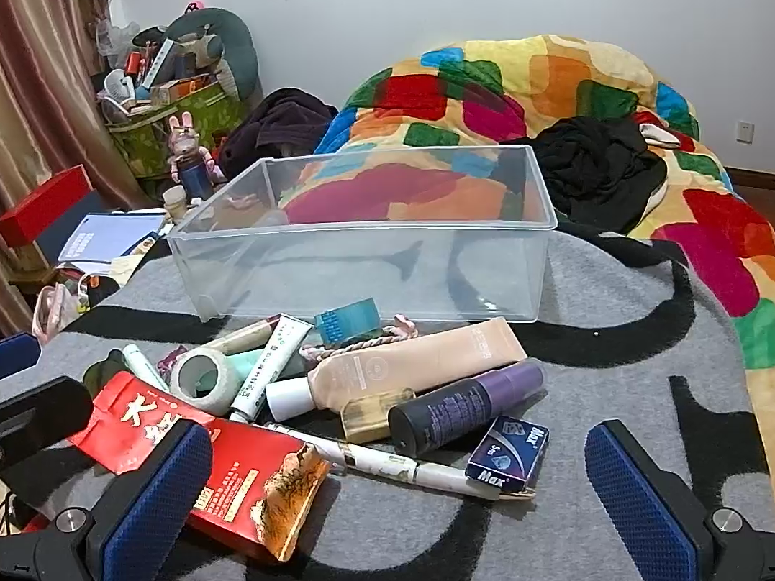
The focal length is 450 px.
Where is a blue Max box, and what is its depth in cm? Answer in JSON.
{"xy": [509, 449], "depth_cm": 18.8}
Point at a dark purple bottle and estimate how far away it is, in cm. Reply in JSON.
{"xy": [463, 403], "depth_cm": 19.9}
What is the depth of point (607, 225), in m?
0.603
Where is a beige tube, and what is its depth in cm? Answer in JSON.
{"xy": [419, 359], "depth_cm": 24.4}
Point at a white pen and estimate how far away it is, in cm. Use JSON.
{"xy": [405, 464], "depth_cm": 19.2}
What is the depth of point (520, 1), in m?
1.377
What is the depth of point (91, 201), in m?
1.033
